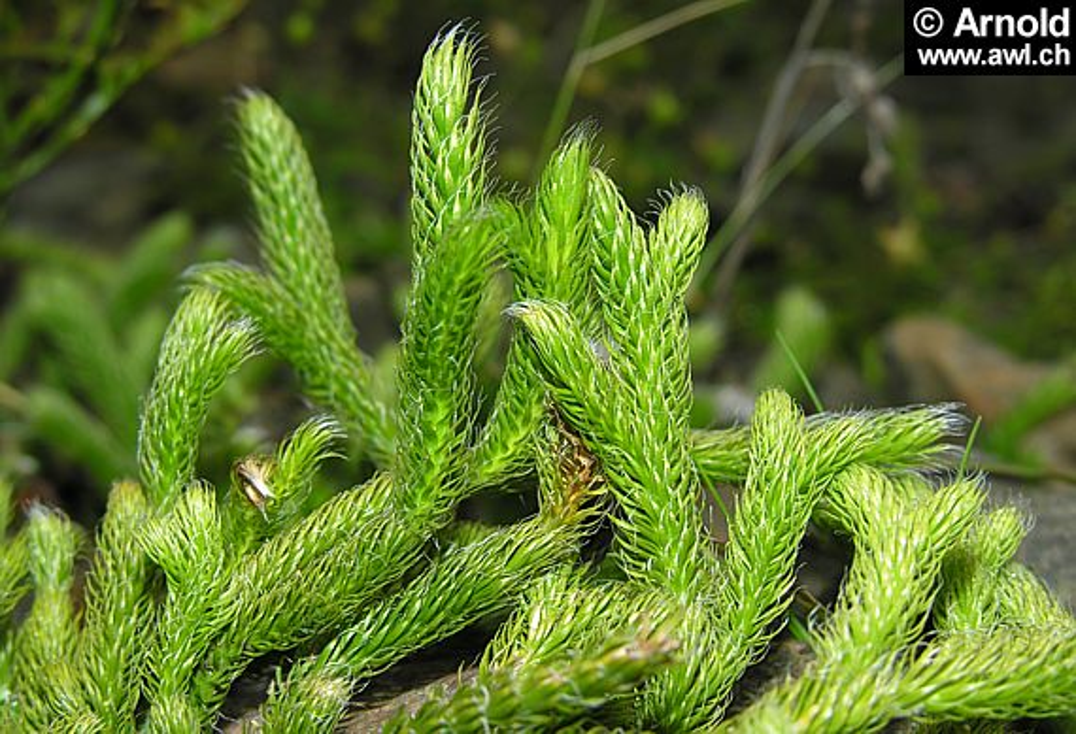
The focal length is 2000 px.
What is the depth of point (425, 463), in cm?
25.2
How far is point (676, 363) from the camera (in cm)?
25.3
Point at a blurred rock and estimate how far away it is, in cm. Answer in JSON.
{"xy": [956, 367], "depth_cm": 45.6}
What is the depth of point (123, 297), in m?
0.415
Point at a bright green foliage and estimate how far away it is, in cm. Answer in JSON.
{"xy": [299, 276], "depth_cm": 29.1}
